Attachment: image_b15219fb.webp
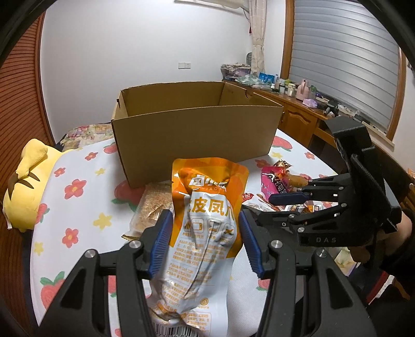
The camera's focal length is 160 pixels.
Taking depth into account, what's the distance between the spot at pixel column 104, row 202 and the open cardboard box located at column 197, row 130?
18.7 centimeters
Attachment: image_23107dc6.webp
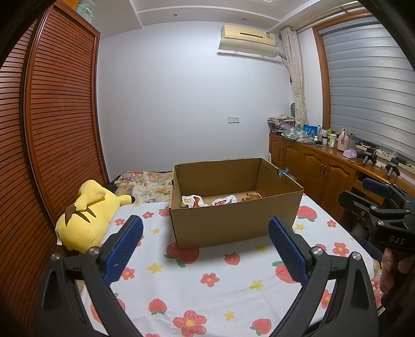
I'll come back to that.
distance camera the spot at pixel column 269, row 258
29.5 centimeters
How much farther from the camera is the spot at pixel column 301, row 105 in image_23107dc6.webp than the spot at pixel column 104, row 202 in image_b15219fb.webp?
154.1 centimeters
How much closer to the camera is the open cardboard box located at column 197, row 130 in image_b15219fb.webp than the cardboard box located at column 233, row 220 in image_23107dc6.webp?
9.0 centimeters
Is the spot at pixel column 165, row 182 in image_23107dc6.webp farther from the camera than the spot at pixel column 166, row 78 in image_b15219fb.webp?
no
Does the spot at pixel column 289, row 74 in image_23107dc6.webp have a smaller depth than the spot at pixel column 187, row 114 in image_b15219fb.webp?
no
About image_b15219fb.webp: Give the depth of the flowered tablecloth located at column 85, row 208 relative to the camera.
20.0 centimeters
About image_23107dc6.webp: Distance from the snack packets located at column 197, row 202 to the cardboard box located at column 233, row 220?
19.1 centimeters
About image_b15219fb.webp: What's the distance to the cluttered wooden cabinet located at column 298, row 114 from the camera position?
119.6 centimeters
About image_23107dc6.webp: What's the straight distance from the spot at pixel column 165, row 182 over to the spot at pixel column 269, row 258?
116.4 centimeters
